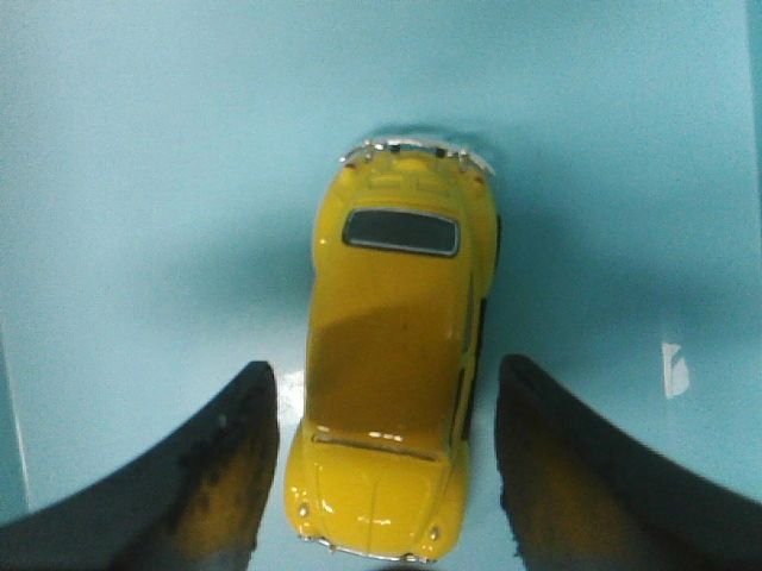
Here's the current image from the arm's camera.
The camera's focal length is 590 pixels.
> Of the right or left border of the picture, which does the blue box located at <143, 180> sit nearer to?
left
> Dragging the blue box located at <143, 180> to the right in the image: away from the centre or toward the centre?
toward the centre
